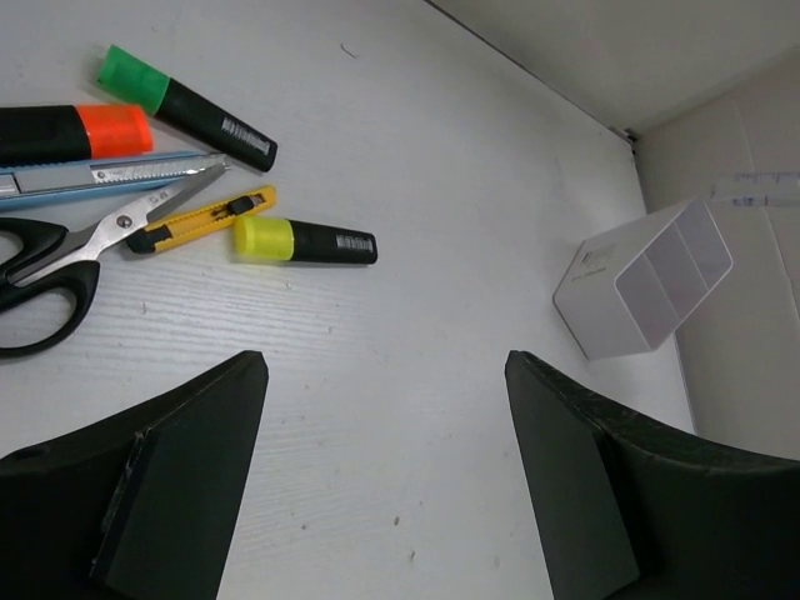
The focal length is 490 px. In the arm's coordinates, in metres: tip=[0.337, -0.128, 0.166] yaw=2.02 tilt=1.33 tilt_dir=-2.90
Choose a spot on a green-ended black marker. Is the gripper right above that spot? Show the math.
Green-ended black marker: pixel (129, 78)
Going straight down, the gripper lands at: (203, 419)
Error right in the picture ≈ -0.074 m
Error up in the picture ≈ 0.174 m
Picture right, in the arm's axes = (cos(yaw), sin(yaw)) = (cos(2.02), sin(2.02)) = (-0.434, 0.901)
Picture up, in the arm's axes = (-sin(yaw), cos(yaw)) = (-0.901, -0.434)
Move = error right × picture right + error up × picture up = -0.074 × (-0.434, 0.901) + 0.174 × (-0.901, -0.434) = (-0.125, -0.142) m
Goal = tip + move = (0.337, -0.128) + (-0.125, -0.142) = (0.212, -0.270) m
Length of the move = √((-0.125)² + (-0.142)²) = 0.189 m
Lined up (within 0.02 m)? 0.189 ≥ 0.02, so no
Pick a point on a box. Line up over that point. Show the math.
Box: pixel (638, 278)
Going straight down, the gripper lands at: (203, 419)
Error right in the picture ≈ 0.397 m
Error up in the picture ≈ 0.172 m
Picture right, in the arm's axes = (cos(yaw), sin(yaw)) = (cos(2.02), sin(2.02)) = (-0.434, 0.901)
Picture up, in the arm's axes = (-sin(yaw), cos(yaw)) = (-0.901, -0.434)
Move = error right × picture right + error up × picture up = 0.397 × (-0.434, 0.901) + 0.172 × (-0.901, -0.434) = (-0.327, 0.283) m
Goal = tip + move = (0.337, -0.128) + (-0.327, 0.283) = (0.010, 0.155) m
Length of the move = √((-0.327)² + 0.283²) = 0.432 m
Lined up before moving (within 0.02 m)? 0.432 ≥ 0.02, so no
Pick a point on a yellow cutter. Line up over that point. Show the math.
Yellow cutter: pixel (176, 230)
Going straight down, the gripper lands at: (203, 419)
Error right in the picture ≈ -0.033 m
Error up in the picture ≈ 0.100 m
Picture right, in the arm's axes = (cos(yaw), sin(yaw)) = (cos(2.02), sin(2.02)) = (-0.434, 0.901)
Picture up, in the arm's axes = (-sin(yaw), cos(yaw)) = (-0.901, -0.434)
Move = error right × picture right + error up × picture up = -0.033 × (-0.434, 0.901) + 0.100 × (-0.901, -0.434) = (-0.076, -0.073) m
Goal = tip + move = (0.337, -0.128) + (-0.076, -0.073) = (0.261, -0.201) m
Length of the move = √((-0.076)² + (-0.073)²) = 0.105 m
Lined up before moving (within 0.02 m)? 0.105 ≥ 0.02, so no
